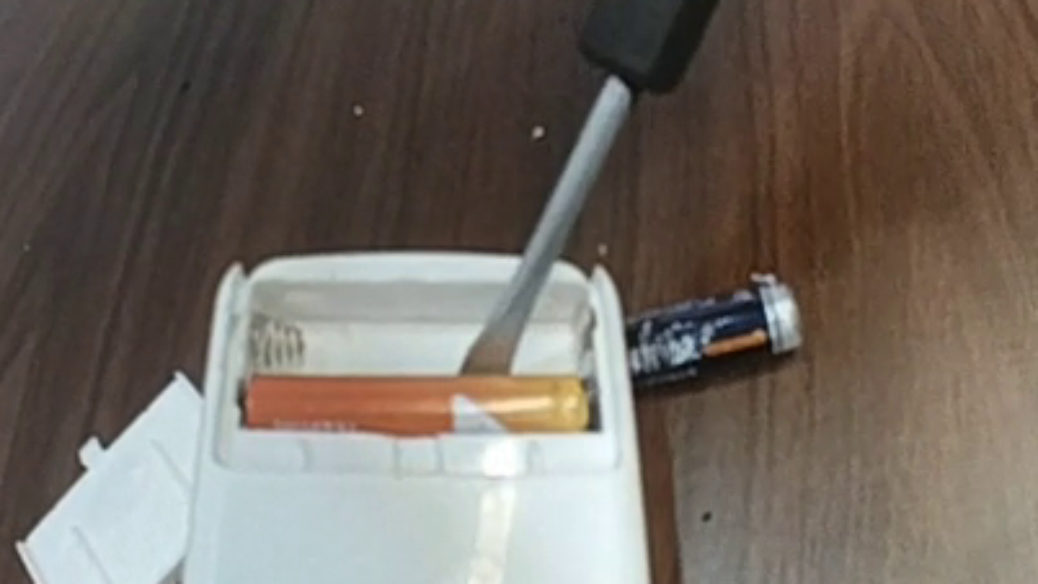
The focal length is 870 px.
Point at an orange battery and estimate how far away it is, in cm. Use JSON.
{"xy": [378, 406], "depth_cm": 10.7}
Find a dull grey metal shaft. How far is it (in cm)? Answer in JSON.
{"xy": [494, 344], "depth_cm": 11.5}
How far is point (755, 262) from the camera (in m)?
0.130
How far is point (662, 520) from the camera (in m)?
0.116
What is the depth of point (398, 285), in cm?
11.8
